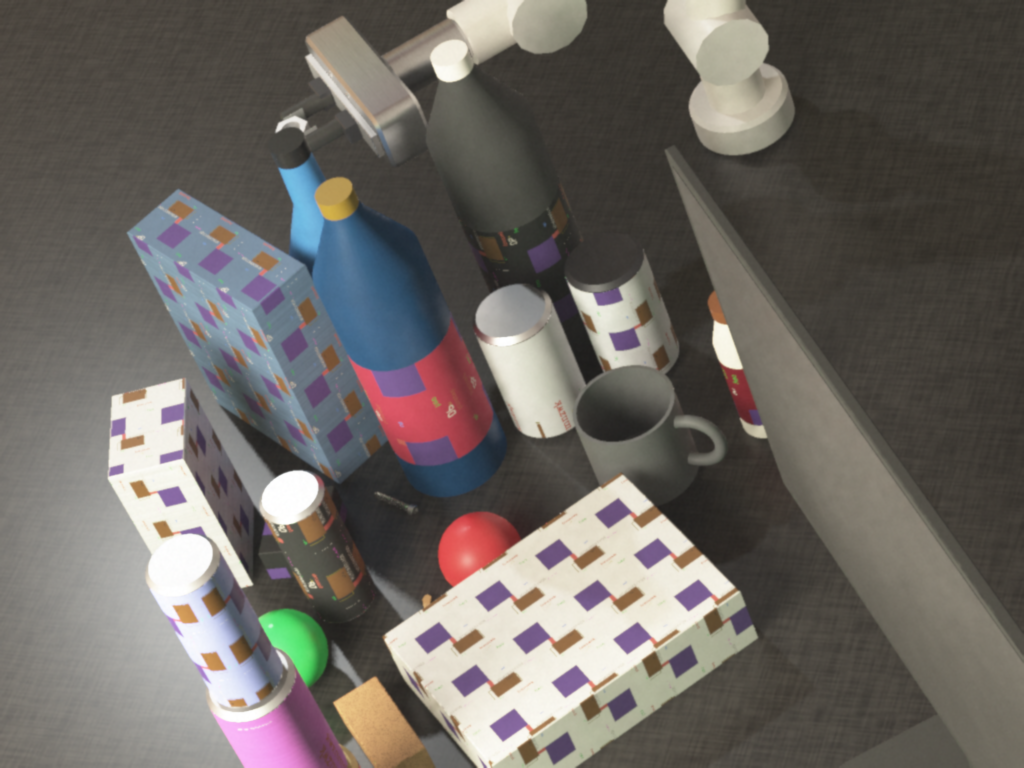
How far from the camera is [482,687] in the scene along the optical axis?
8.015ft

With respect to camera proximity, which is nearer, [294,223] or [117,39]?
[294,223]

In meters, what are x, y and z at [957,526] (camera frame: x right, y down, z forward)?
(0.338, 0.108, 2.490)

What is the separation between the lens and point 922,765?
7.678 feet

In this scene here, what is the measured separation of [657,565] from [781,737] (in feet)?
0.54

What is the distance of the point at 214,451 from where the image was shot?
2.64 m

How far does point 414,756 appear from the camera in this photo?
2460 mm

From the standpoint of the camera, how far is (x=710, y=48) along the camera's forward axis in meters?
2.75

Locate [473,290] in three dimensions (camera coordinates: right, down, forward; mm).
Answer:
(-33, -80, 2819)

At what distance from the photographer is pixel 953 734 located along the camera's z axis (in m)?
2.21

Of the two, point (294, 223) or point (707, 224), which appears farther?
point (294, 223)

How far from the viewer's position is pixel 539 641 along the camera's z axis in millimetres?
2457

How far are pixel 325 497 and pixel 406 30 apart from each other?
699mm

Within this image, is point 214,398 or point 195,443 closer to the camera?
point 195,443

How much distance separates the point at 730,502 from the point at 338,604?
1.046ft

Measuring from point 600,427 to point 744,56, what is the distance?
1.199 ft

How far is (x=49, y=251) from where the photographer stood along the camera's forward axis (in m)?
3.02
